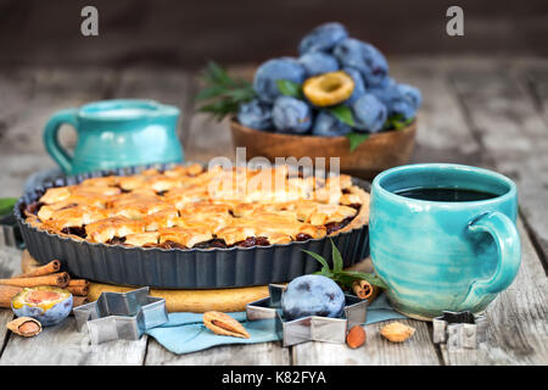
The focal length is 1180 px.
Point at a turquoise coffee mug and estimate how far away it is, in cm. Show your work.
Position in the image: (443, 238)
Endpoints: (379, 174), (499, 291)
Size in the image = √((499 - 379)² + (291 - 174)²) = 168 px
Physical size ≈ 10.9 cm
Depth = focal length · physical size / size in the image = 1180 · 10.9 / 168 = 76.6 cm
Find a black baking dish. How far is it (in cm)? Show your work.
Position in the image: (183, 260)
Endpoints: (24, 240), (363, 257)
Size in the image = √((363 - 24)² + (257 - 240)²) = 339 px
Physical size ≈ 23.2 cm
Depth = focal length · physical size / size in the image = 1180 · 23.2 / 339 = 80.8 cm
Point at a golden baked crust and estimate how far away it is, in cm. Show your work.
Position in the image: (202, 209)
Endpoints: (24, 211), (368, 204)
Size in the image = √((368 - 24)² + (211 - 204)²) = 344 px
Physical size ≈ 25.9 cm
Depth = focal length · physical size / size in the image = 1180 · 25.9 / 344 = 88.8 cm
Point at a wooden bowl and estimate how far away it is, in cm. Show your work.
Position in the image: (330, 146)
Endpoints: (233, 141), (411, 151)
Size in the image = √((411 - 233)² + (151 - 141)²) = 178 px
Physical size ≈ 16.0 cm
Depth = focal length · physical size / size in the image = 1180 · 16.0 / 178 = 106.1 cm
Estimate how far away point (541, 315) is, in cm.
81.8
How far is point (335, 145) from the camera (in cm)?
104.3
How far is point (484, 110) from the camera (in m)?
1.428
